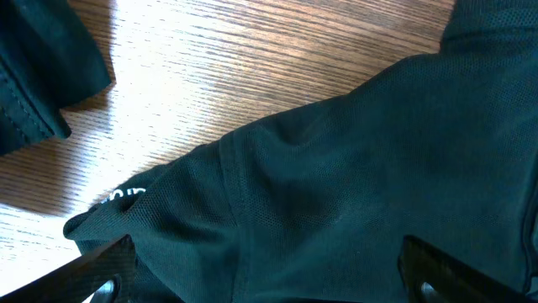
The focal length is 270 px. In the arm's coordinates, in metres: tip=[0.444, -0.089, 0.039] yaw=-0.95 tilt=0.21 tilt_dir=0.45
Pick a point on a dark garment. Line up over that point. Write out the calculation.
Dark garment: pixel (271, 220)
Where the gripper would land: (265, 214)
Gap right in the picture ≈ 0.003 m
Gap up in the picture ≈ -0.003 m
Picture right, in the arm's axes = (cos(yaw), sin(yaw)) = (cos(-0.95), sin(-0.95)) = (0.582, -0.813)
Picture up, in the arm's axes = (-sin(yaw), cos(yaw)) = (0.813, 0.582)
Move = gap right × picture right + gap up × picture up = 0.003 × (0.582, -0.813) + (-0.003) × (0.813, 0.582) = (-0.001, -0.004) m
Target = tip + move = (0.444, -0.089) + (-0.001, -0.004) = (0.443, -0.093) m
Distance to move = √((-0.001)² + (-0.004)²) = 0.004 m
Lined up before the move (within 0.02 m)? 0.004 < 0.02, so yes
